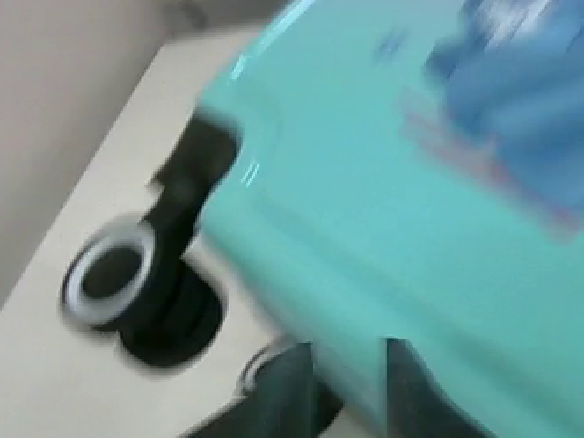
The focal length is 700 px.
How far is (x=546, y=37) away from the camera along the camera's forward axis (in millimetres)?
265

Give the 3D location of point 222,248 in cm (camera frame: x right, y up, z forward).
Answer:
(-2.8, -1.3, 29.3)

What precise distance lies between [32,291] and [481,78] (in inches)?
25.57

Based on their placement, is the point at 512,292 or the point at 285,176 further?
the point at 285,176

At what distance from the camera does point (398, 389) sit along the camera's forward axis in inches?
4.34

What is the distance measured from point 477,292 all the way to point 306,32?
0.187 metres

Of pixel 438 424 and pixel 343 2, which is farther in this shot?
pixel 343 2

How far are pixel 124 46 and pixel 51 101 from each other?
140 mm

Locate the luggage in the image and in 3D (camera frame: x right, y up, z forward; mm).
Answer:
(511, 282), at (67, -19, 206)

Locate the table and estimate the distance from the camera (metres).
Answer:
[20, 403], 0.681 metres

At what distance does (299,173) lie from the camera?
0.290 metres

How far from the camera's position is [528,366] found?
7.32 inches

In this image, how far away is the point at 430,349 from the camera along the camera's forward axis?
0.208 m

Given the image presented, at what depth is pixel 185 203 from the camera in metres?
0.316

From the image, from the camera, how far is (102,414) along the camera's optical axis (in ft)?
2.009

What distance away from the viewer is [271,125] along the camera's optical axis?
0.320 metres

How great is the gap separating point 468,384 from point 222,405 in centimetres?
38.3

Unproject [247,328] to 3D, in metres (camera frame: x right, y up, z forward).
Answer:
(-0.037, -0.092, 0.589)
